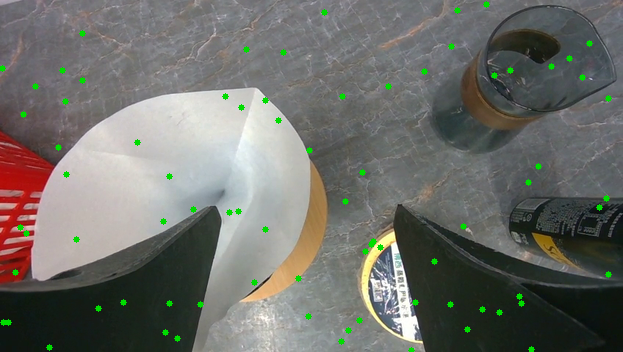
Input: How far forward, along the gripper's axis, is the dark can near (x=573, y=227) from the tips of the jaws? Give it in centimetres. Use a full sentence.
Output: Projected onto the approach axis, the distance from the fingertips to the dark can near (x=573, y=227) comes to 3.0 centimeters.
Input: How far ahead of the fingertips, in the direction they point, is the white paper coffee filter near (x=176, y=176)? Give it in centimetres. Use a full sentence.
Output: For the fingertips to be even with the white paper coffee filter near (x=176, y=176), the arm must advance 1.2 centimeters.
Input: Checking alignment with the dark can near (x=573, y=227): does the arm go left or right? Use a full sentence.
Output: To center on the dark can near (x=573, y=227), the arm must translate right.
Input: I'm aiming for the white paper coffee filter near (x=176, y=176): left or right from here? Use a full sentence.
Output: With respect to the fingers, the white paper coffee filter near (x=176, y=176) is located on the left.
